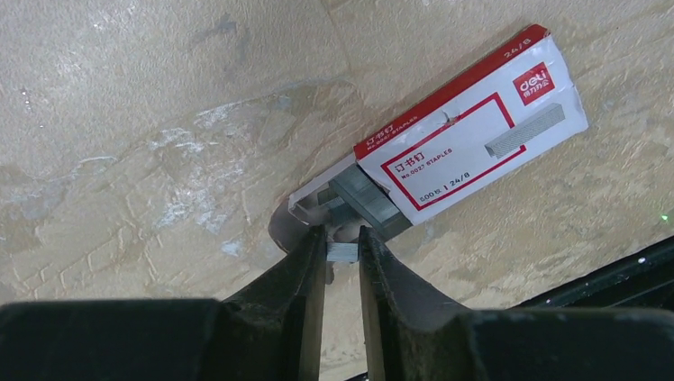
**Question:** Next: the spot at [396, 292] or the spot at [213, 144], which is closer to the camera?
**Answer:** The spot at [396, 292]

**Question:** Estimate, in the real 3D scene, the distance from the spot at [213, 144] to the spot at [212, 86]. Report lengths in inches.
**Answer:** 0.8in

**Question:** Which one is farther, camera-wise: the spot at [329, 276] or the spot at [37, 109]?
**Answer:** The spot at [329, 276]

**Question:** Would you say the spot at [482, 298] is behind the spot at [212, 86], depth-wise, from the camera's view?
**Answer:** Yep

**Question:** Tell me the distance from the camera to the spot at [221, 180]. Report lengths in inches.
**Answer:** 5.6in

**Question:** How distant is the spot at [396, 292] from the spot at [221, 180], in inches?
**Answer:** 3.3in

